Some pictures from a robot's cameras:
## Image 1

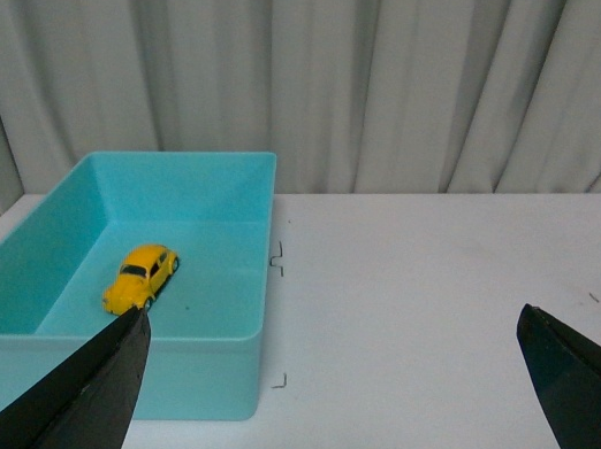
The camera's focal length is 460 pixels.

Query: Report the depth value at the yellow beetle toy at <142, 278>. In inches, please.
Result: 17.6 inches.
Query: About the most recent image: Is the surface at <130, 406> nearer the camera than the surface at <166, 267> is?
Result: Yes.
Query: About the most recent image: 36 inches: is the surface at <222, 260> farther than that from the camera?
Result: No.
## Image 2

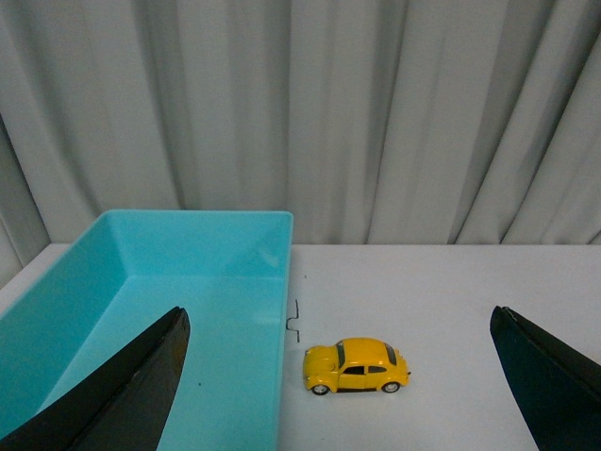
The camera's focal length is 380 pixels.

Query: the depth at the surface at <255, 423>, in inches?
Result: 13.3 inches.
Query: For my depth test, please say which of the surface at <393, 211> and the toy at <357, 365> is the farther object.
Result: The surface at <393, 211>.
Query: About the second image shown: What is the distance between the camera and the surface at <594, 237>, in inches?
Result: 23.8 inches.
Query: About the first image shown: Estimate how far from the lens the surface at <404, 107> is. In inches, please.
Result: 23.2 inches.
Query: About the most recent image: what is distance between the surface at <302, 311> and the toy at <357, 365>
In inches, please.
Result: 5.1 inches.
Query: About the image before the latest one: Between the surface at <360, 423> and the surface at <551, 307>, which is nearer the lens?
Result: The surface at <360, 423>.
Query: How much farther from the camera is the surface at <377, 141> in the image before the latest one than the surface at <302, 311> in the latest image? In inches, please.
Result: 5.5 inches.
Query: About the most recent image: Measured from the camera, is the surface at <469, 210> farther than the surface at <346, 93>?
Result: Yes.
